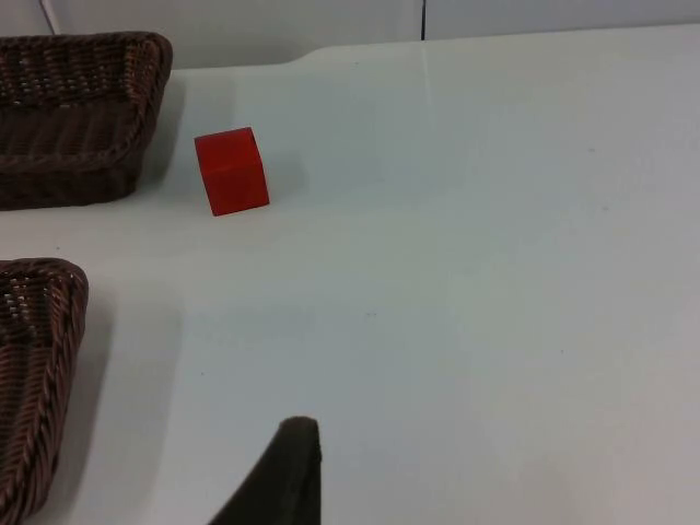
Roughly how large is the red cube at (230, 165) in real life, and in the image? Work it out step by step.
Physical span ≈ 6.6 cm
Endpoints: (223, 133), (241, 210)
Span in pixels = sqrt((241 - 223)^2 + (210 - 133)^2) = 79 px
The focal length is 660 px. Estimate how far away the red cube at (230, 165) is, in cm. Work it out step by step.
Distance from the camera = focal length * physical span / span in pixels = 660 * 6.6 / 79 = 55.1 cm
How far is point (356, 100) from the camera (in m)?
0.67
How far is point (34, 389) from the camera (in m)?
0.45
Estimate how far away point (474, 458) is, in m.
0.41
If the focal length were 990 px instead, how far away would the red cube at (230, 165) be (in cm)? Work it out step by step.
Distance from the camera = focal length * physical span / span in pixels = 990 * 6.6 / 79 = 82.7 cm
